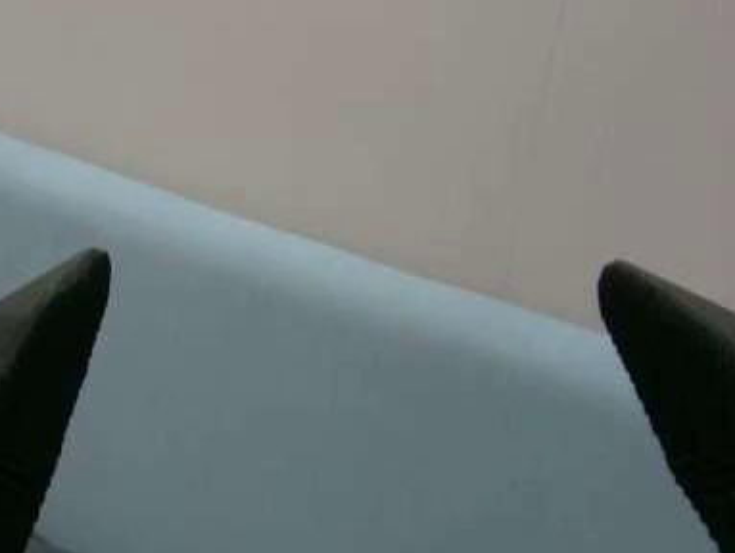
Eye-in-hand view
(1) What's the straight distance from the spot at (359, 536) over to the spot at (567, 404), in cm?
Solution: Roughly 25.7 centimeters in a straight line.
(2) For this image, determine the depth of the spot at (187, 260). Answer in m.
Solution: 0.736 meters from the camera.
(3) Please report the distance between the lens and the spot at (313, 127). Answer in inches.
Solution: Roughly 32.5 inches.
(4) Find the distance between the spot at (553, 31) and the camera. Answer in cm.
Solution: The spot at (553, 31) sits about 76.8 centimeters away.
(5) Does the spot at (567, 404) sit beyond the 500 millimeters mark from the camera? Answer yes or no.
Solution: Yes.
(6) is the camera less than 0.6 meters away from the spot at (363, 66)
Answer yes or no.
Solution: No.
